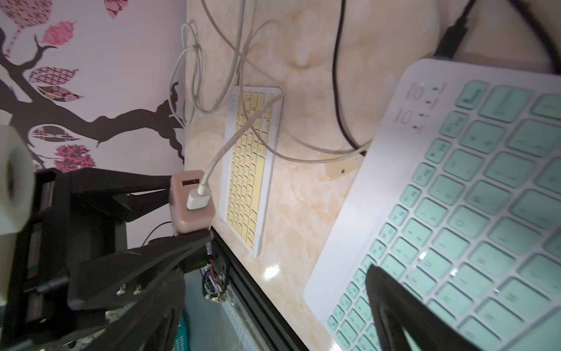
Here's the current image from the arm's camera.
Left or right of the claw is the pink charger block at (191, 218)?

Left, no doubt.

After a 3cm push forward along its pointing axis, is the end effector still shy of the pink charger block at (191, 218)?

yes

